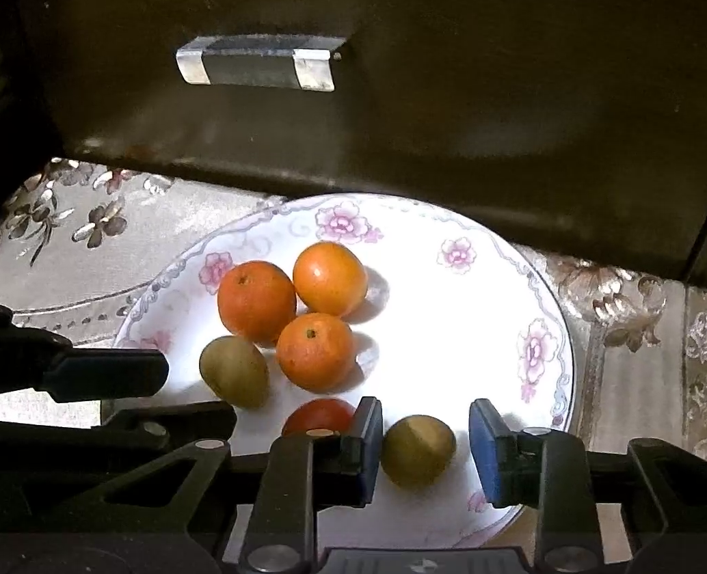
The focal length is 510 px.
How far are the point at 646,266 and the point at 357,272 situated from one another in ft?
0.479

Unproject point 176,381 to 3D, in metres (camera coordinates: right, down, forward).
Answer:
(-0.076, 0.040, 0.204)

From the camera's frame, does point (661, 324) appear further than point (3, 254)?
No

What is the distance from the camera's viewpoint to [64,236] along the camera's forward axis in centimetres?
30.1

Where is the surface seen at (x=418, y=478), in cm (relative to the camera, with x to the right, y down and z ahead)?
(1.7, 5.3, 13.1)

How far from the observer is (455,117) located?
0.216 meters

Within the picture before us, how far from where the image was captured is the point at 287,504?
7.1 centimetres

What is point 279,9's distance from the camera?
0.684 ft

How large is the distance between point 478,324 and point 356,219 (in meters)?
0.078

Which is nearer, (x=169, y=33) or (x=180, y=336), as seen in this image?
(x=180, y=336)

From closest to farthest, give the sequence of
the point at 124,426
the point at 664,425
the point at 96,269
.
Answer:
the point at 124,426 < the point at 664,425 < the point at 96,269

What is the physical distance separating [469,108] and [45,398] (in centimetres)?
24.7

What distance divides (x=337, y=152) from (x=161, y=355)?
0.138 m

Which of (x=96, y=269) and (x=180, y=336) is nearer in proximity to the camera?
(x=180, y=336)

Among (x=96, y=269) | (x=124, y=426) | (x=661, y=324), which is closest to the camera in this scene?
(x=124, y=426)

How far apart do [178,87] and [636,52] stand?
23.9 cm

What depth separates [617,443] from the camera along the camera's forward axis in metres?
0.172

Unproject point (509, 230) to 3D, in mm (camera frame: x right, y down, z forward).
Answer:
(78, -29, 246)

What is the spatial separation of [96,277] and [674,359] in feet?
1.007

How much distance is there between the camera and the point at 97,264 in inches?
10.93

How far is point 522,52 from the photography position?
0.180 metres

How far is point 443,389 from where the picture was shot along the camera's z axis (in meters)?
0.193

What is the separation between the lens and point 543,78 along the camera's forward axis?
0.606 ft
